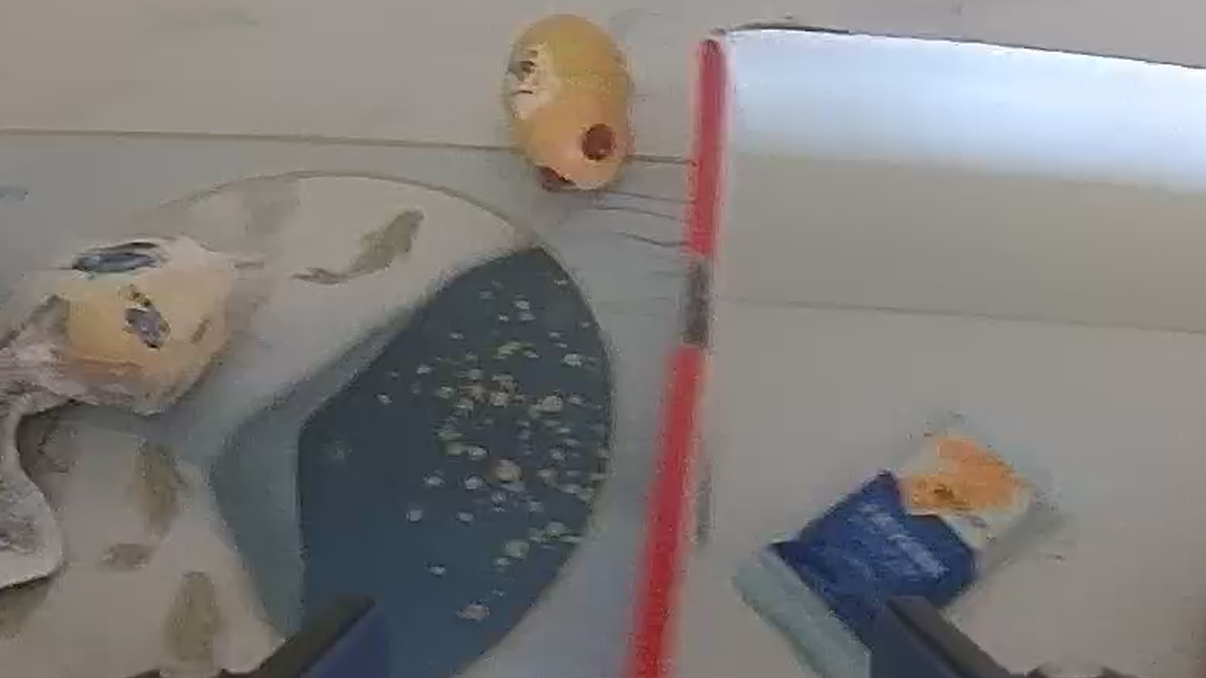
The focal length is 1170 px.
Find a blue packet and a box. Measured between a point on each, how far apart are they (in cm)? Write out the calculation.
Blue packet: pixel (953, 511), depth ≈ 32.9 cm
Box: pixel (1187, 292), depth ≈ 37.6 cm
Difference in the image plane ≈ 12.1 cm
Depth difference = 37.6 - 32.9 = 4.7 cm
Straight-line distance = sqrt(difference in the image plane^2 + depth difference^2) = sqrt(12.1^2 + 4.7^2) = 13.0 cm
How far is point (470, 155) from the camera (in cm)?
46.7
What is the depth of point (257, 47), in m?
0.527
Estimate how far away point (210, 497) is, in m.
0.358
